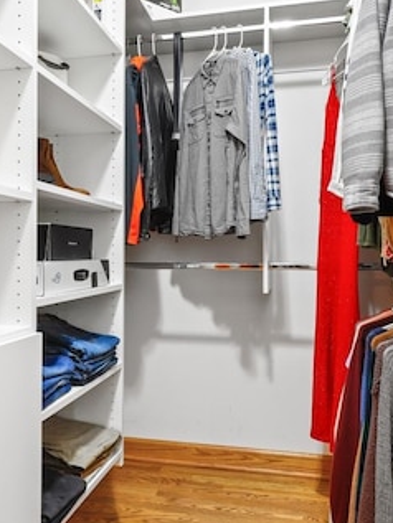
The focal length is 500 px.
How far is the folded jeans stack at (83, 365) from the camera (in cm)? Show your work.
Opposite edges: (46, 313), (46, 408)
Physical size ≈ 28.3 cm
Size in the image = 408 - 313 = 95 px
Distance = focal length * physical size / size in the image = 500 * 28.3 / 95 = 148.9 cm
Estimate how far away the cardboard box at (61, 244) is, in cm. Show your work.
Opposite edges: (37, 242), (92, 242)
Physical size ≈ 16.0 cm
Size in the image = 92 - 37 = 55 px
Distance = focal length * physical size / size in the image = 500 * 16.0 / 55 = 145.5 cm
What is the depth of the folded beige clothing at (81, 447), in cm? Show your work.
Opposite edges: (42, 423), (118, 441)
Physical size ≈ 25.5 cm
Size in the image = sqrt((118 - 42)^2 + (441 - 423)^2) = 78 px
Distance = focal length * physical size / size in the image = 500 * 25.5 / 78 = 163.5 cm
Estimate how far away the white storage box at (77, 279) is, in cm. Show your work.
Opposite edges: (37, 278), (109, 276)
Physical size ≈ 21.2 cm
Size in the image = sqrt((109 - 37)^2 + (278 - 276)^2) = 72 px
Distance = focal length * physical size / size in the image = 500 * 21.2 / 72 = 147.2 cm
